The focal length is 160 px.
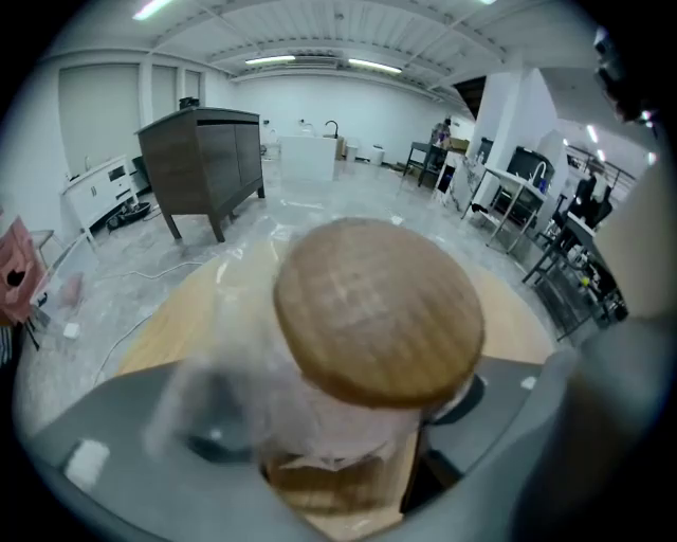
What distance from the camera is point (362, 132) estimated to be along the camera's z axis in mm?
4081

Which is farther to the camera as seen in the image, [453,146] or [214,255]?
[453,146]

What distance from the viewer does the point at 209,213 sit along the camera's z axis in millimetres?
734

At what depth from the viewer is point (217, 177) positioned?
2.285 ft

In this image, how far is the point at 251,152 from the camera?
985 millimetres

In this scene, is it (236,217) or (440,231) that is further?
(440,231)

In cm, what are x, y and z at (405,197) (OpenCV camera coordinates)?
(97.5, -99.4, 201.0)

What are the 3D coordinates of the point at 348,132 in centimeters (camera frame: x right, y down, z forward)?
(40.1, -427.1, 410.3)

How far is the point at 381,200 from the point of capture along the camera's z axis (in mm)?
1721

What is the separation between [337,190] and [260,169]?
2.989 feet

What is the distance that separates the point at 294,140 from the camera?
5.526ft

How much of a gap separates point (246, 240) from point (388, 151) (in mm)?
5603

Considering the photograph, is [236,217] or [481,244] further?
[481,244]

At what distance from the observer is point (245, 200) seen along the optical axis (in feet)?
4.428

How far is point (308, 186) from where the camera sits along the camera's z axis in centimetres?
176.6

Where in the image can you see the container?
[376,312]

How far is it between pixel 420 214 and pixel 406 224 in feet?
1.512

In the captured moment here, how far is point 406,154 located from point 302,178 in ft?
14.844
